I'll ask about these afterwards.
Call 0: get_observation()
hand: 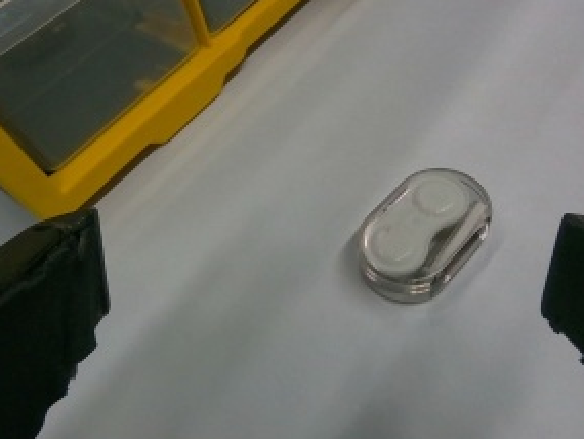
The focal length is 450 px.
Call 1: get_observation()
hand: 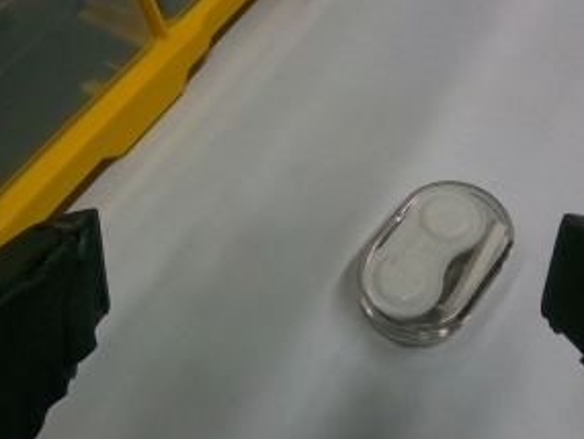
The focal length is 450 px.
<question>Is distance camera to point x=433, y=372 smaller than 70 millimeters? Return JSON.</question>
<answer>{"result": false}</answer>
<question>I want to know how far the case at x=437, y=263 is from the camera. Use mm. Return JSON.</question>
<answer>{"result_mm": 156}</answer>
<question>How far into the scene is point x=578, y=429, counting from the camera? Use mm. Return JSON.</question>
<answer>{"result_mm": 143}</answer>
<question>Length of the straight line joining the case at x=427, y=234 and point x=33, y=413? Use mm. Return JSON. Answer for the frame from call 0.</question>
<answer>{"result_mm": 153}</answer>
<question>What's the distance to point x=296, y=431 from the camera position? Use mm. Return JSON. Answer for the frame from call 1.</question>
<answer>{"result_mm": 152}</answer>
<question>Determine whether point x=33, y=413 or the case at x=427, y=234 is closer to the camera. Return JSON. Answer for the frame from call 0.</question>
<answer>{"result": "point x=33, y=413"}</answer>
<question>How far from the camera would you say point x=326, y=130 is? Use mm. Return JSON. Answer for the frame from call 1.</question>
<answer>{"result_mm": 214}</answer>
